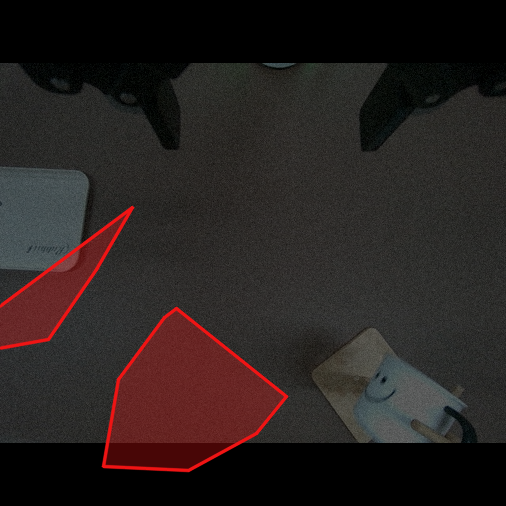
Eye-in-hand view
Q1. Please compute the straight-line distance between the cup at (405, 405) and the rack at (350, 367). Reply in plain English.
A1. Taking depth into account, the cup at (405, 405) and the rack at (350, 367) are 28.2 cm apart.

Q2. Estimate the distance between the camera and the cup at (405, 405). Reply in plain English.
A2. The depth of the cup at (405, 405) is 32.0 cm.

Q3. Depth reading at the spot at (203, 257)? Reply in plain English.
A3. In camera coordinates, the spot at (203, 257) has a depth of 63.7 cm.

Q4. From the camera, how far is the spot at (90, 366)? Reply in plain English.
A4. The camera is separated from the spot at (90, 366) by 60.1 cm.

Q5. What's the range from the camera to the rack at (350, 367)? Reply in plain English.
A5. The distance from the camera to the rack at (350, 367) comes out to 59.3 cm.

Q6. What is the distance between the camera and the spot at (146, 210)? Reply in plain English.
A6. Relative to the camera, the spot at (146, 210) sits at a depth of 65.3 cm.

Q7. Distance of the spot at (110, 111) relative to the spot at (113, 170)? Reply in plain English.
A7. The 3D distance between the spot at (113, 170) and the spot at (110, 111) comes to 14.5 cm.

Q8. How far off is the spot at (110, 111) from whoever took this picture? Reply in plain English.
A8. In camera coordinates, the spot at (110, 111) has a depth of 69.1 cm.

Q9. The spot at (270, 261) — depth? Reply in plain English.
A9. In camera coordinates, the spot at (270, 261) has a depth of 63.6 cm.

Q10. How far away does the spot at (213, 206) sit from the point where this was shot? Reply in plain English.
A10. The distance between the lens and the spot at (213, 206) is 65.5 cm.

